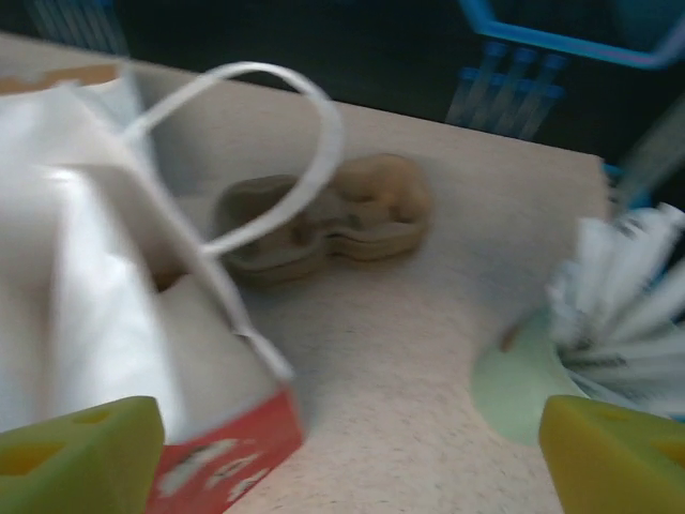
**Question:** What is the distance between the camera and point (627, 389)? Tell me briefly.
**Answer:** In this image, the depth of point (627, 389) is roughly 29.9cm.

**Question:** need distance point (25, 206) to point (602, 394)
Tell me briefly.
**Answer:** The distance separating point (25, 206) and point (602, 394) is roughly 39.1cm.

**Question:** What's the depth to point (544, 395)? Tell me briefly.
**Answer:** Measured from the camera, point (544, 395) is 31.3cm away.

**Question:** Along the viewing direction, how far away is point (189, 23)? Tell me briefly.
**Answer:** Along the camera's viewing axis, point (189, 23) is 55.9cm out.

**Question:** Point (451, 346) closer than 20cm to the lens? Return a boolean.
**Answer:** False

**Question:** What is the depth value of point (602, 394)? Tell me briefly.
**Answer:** Point (602, 394) appears at a camera distance of 27.9cm.

